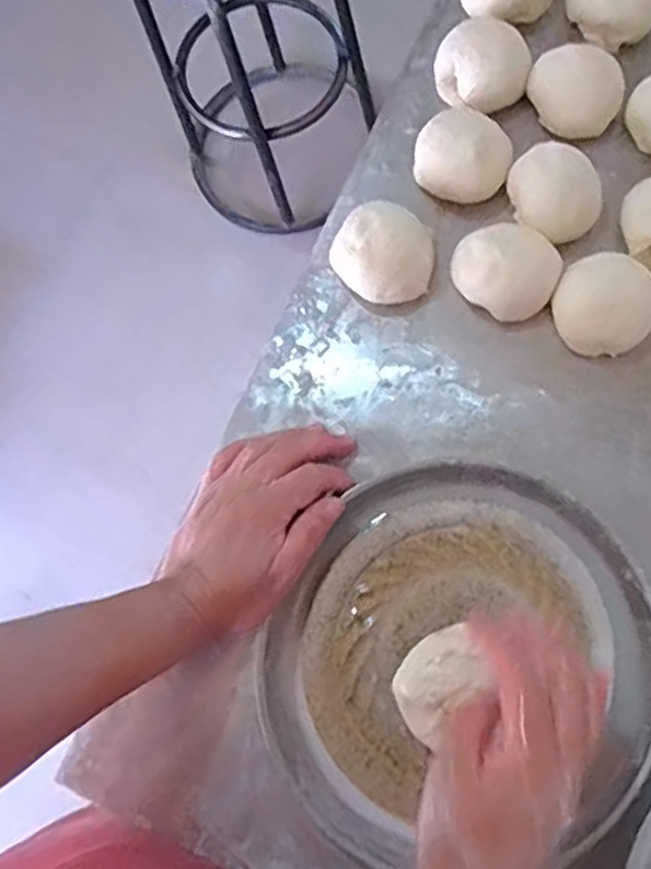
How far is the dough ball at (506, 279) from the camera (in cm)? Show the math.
Endpoints: (449, 271), (562, 271)
Physical size ≈ 7.7 cm
Size in the image = 562 - 449 = 113 px
Focal length ≈ 740 px
Depth = focal length · physical size / size in the image = 740 · 7.7 / 113 = 50.4 cm
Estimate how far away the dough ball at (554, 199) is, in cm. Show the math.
Endpoints: (555, 141), (555, 245)
Physical size ≈ 7.2 cm
Size in the image = 245 - 141 = 104 px
Depth = focal length · physical size / size in the image = 740 · 7.2 / 104 = 51.2 cm
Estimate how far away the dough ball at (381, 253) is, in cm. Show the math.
Endpoints: (328, 253), (435, 253)
Physical size ≈ 7.4 cm
Size in the image = 435 - 328 = 107 px
Depth = focal length · physical size / size in the image = 740 · 7.4 / 107 = 51.2 cm
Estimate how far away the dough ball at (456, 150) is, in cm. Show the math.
Endpoints: (413, 156), (513, 156)
Physical size ≈ 7.0 cm
Size in the image = 513 - 413 = 100 px
Depth = focal length · physical size / size in the image = 740 · 7.0 / 100 = 51.8 cm
